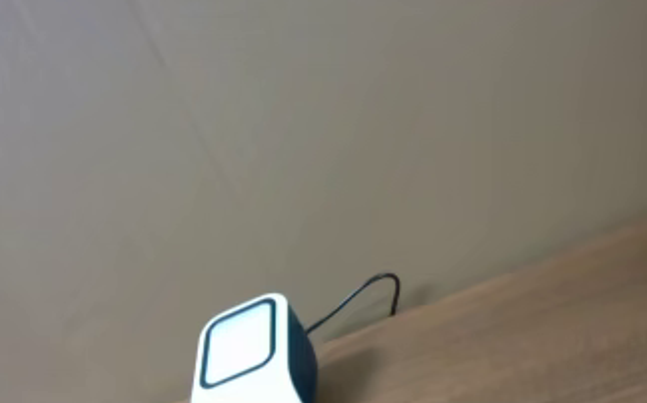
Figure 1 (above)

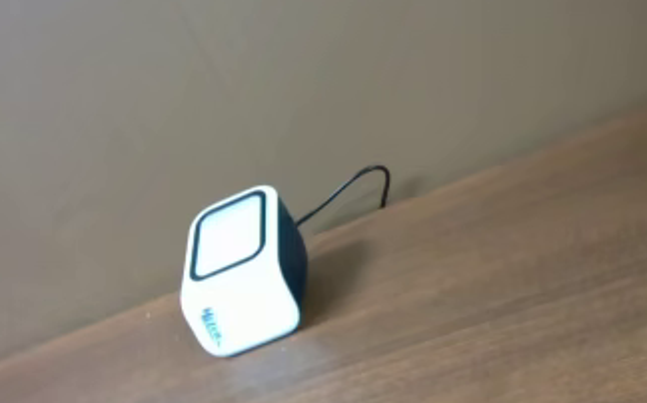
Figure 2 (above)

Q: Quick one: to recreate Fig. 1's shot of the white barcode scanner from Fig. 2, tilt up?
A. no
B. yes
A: B. yes
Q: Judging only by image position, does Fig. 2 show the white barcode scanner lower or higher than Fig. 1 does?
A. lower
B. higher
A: B. higher
